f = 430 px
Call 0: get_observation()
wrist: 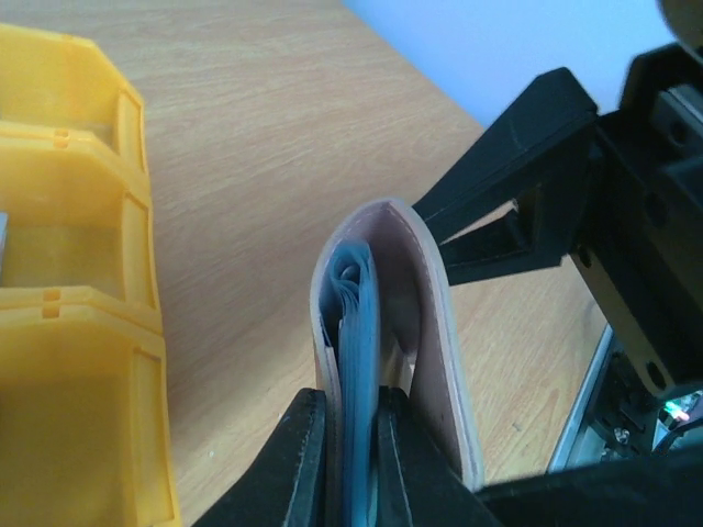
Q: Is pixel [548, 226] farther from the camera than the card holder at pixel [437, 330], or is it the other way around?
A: pixel [548, 226]
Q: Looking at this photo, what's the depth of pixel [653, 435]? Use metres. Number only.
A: 0.434
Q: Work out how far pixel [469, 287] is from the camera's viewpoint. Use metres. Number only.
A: 0.471
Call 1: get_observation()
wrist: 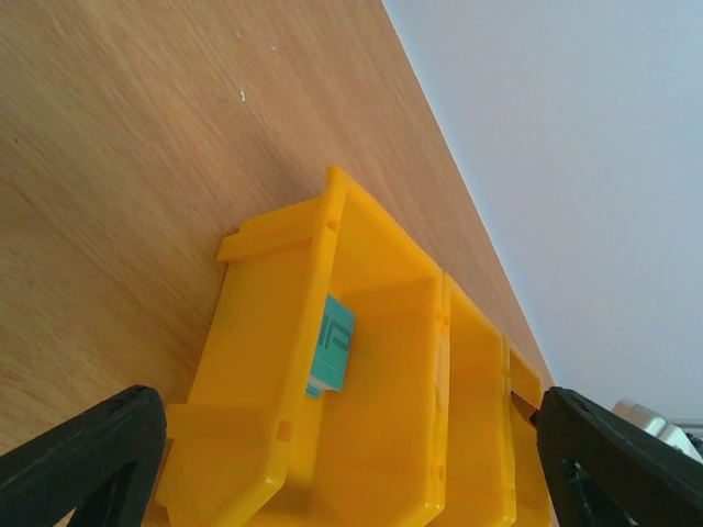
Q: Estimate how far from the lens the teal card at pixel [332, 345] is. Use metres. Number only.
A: 0.268
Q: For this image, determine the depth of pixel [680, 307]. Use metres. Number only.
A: 0.660
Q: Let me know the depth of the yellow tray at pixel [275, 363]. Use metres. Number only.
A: 0.171
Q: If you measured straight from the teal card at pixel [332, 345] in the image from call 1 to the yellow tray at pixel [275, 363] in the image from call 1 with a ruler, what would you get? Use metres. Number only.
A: 0.099
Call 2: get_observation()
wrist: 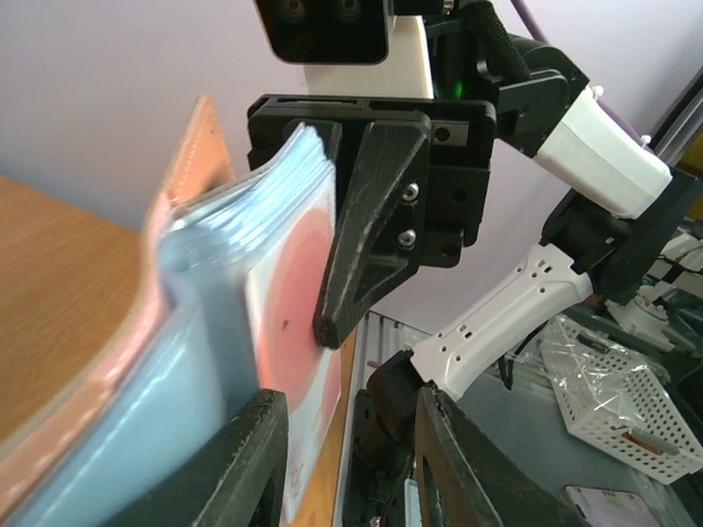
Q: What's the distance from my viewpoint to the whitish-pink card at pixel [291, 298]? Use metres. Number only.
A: 0.098
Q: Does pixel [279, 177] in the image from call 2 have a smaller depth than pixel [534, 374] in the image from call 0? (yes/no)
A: Yes.
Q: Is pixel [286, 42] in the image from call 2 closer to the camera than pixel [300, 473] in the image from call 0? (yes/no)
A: No.
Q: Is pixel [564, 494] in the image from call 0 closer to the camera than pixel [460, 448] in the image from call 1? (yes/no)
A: Yes.
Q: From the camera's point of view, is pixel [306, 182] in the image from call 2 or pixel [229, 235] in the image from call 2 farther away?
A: pixel [306, 182] in the image from call 2
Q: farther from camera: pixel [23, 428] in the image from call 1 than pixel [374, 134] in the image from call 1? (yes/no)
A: No.
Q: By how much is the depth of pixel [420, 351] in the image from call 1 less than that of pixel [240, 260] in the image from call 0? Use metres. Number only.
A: 0.115
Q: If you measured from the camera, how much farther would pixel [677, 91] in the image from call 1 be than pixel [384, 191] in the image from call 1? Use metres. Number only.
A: 0.072
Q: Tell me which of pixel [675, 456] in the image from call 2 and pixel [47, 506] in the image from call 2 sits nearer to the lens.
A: pixel [47, 506] in the image from call 2
